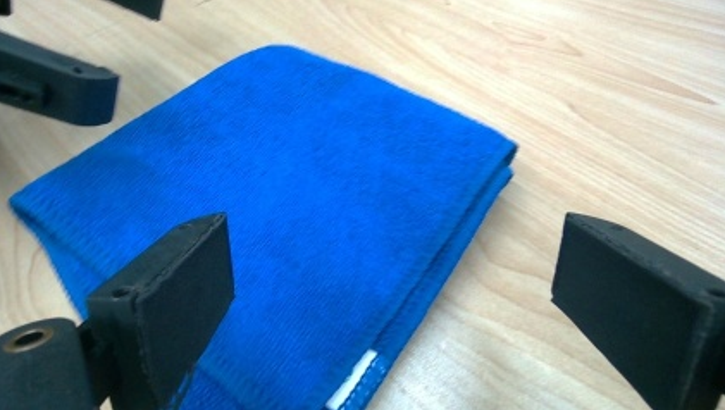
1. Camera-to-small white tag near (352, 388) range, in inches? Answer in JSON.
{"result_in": 4.4}
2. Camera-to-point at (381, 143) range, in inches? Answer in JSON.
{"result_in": 6.3}
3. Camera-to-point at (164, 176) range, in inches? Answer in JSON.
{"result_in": 6.1}
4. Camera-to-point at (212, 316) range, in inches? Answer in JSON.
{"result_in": 3.1}
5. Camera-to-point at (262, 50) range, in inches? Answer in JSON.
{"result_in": 7.7}
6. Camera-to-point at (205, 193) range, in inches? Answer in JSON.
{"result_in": 6.0}
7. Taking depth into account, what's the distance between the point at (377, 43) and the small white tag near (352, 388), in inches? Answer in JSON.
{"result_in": 8.2}
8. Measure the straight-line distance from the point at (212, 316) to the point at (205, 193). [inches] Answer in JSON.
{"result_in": 3.3}
